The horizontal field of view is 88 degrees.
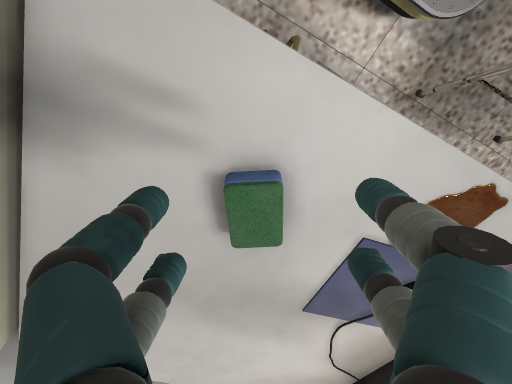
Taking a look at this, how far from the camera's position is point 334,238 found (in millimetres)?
369

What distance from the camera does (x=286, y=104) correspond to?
262 mm

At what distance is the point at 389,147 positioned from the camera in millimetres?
291

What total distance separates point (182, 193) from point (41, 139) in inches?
6.07

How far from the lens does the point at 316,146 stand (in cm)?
28.9

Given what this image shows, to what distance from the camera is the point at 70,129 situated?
272 mm

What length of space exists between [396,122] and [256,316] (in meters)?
0.39

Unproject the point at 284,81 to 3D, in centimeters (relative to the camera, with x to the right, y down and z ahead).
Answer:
(2.7, -10.5, 25.0)

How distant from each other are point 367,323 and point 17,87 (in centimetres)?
61.5

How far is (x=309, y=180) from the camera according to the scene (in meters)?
0.31

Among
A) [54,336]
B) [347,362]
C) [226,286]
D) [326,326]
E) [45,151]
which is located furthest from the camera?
[347,362]

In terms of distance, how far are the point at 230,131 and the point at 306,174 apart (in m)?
0.10

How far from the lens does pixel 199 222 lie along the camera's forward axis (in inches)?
13.67

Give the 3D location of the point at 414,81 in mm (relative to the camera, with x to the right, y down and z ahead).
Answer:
(594, -414, 986)

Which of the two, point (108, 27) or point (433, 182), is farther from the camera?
point (433, 182)

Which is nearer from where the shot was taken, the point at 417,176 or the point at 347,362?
the point at 417,176

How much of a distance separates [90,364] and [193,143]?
0.846ft

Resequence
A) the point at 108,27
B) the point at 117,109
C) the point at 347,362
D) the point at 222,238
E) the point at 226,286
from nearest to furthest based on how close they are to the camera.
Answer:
the point at 108,27 < the point at 117,109 < the point at 222,238 < the point at 226,286 < the point at 347,362

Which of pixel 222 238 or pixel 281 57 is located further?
pixel 222 238

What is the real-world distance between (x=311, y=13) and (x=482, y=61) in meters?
0.66

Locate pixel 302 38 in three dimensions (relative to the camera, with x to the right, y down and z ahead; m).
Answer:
(0.159, -0.525, 0.899)

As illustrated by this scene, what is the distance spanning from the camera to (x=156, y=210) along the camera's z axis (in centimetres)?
10.8

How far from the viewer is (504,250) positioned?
64 mm
